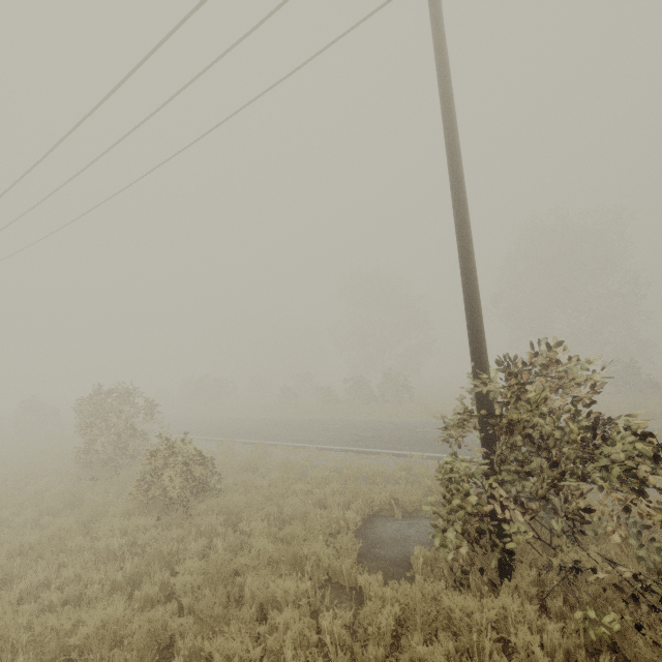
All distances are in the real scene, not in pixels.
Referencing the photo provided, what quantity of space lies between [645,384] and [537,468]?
2596cm

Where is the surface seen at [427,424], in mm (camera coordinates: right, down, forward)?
(4949, 4790, 16938)

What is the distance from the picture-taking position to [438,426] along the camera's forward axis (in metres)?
16.2

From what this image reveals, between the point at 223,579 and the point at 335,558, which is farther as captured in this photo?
the point at 335,558

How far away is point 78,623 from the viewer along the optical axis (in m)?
4.78

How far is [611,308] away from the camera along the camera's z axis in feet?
105

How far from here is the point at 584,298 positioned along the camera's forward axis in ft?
113

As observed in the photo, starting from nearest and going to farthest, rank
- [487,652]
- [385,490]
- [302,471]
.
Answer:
1. [487,652]
2. [385,490]
3. [302,471]

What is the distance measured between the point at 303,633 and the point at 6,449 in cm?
2193

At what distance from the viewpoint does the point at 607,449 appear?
14.0 ft

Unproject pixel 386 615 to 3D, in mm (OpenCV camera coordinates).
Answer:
(689, 3548, 4121)

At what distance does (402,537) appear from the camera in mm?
7027

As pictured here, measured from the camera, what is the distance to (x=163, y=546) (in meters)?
6.14

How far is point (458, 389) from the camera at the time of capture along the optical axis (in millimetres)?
33656

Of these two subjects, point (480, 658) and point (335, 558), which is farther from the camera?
point (335, 558)

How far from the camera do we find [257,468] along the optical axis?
11.9 metres

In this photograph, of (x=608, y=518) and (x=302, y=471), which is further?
(x=302, y=471)

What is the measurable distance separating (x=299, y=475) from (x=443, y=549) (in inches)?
225

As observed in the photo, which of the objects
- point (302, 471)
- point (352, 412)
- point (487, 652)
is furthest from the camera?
point (352, 412)
